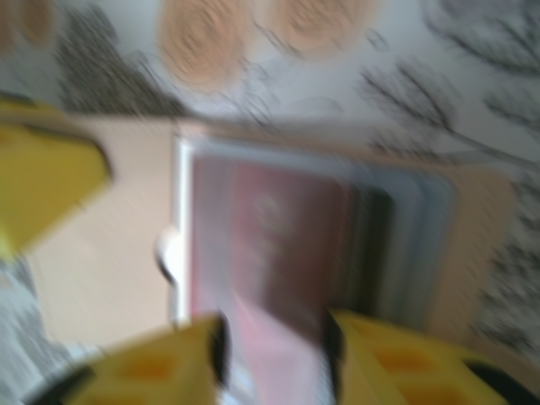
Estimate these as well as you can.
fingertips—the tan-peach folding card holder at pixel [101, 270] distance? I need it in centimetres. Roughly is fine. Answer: 8
